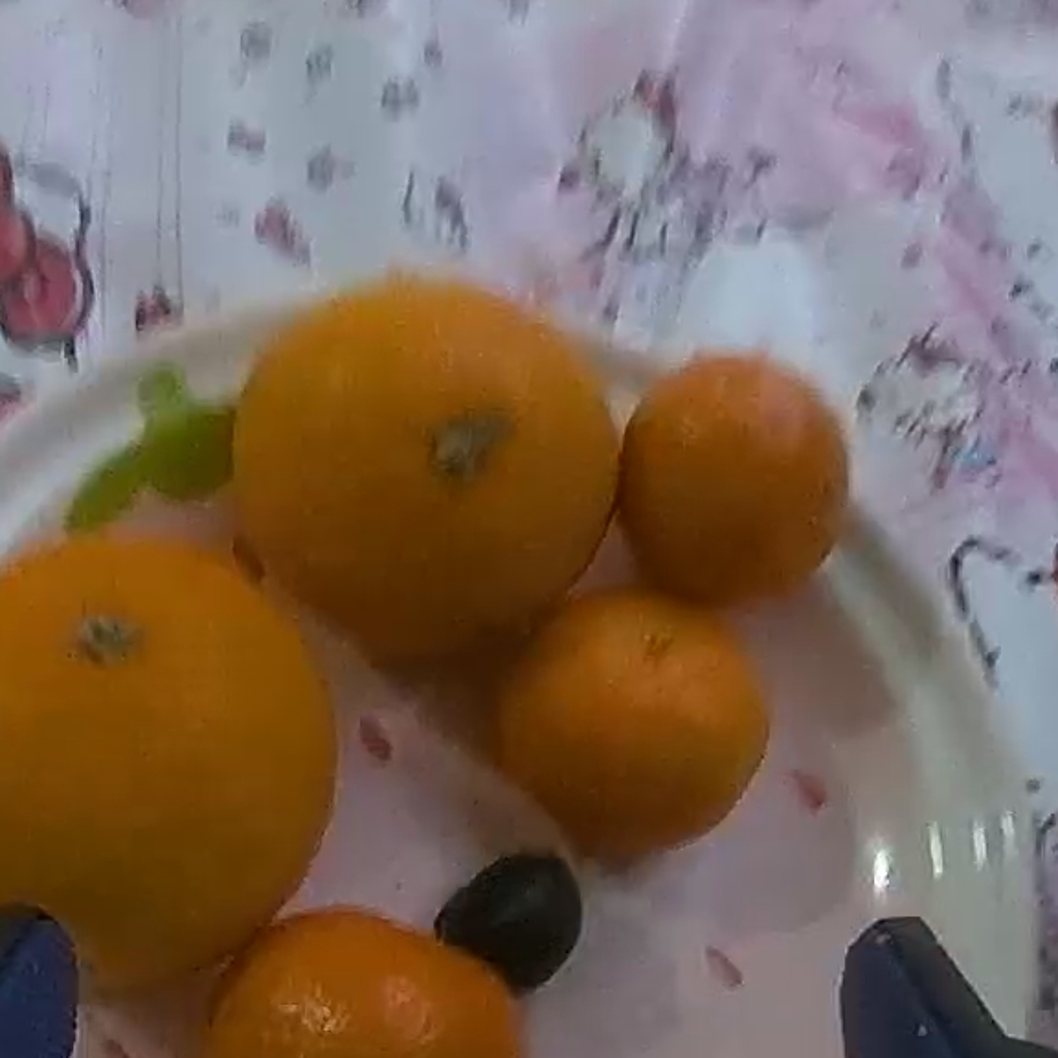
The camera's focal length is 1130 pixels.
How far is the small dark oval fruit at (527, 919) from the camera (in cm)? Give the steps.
True size ≈ 1.9 cm
Edges: (471, 879), (573, 951)
Size in pixels = √((573 − 471)² + (951 − 879)²) = 125 px
Depth = focal length × true size ÷ size in pixels = 1130 × 1.9 ÷ 125 = 17.2 cm
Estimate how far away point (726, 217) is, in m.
0.25
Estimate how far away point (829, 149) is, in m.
0.27
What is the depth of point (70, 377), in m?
0.18
